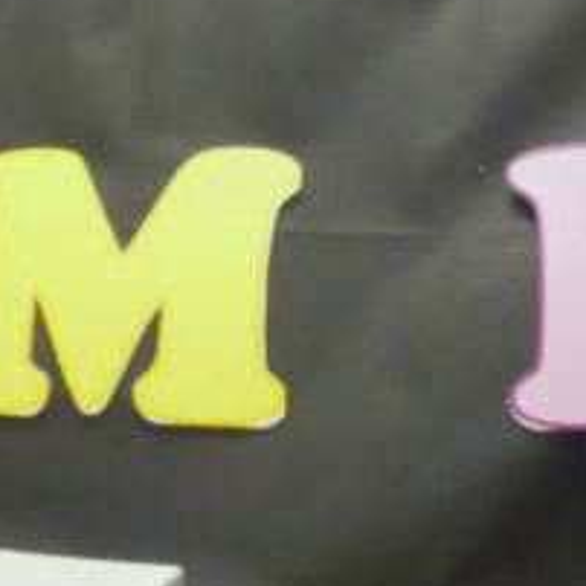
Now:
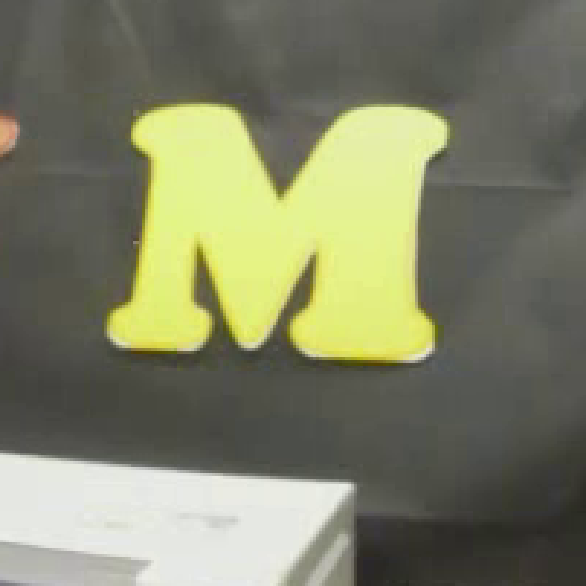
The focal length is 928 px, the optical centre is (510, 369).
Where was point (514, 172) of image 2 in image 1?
[376, 217]
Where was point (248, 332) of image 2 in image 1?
[88, 395]
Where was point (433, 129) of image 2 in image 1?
[287, 171]
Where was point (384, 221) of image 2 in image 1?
[233, 273]
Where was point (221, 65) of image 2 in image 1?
[68, 105]
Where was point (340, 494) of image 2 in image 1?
[164, 579]
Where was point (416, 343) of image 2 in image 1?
[266, 407]
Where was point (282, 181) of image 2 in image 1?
[126, 230]
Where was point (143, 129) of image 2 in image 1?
out of view
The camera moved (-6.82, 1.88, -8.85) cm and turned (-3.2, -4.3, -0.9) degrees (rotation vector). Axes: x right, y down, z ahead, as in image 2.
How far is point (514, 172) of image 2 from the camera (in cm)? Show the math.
Same point in image 1: (376, 217)
Lens distortion: too large to triangulate
Depth by eye: about 97.0 cm
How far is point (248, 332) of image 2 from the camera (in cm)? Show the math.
Same point in image 1: (88, 395)
Lens distortion: too large to triangulate
Depth by eye: about 96.2 cm
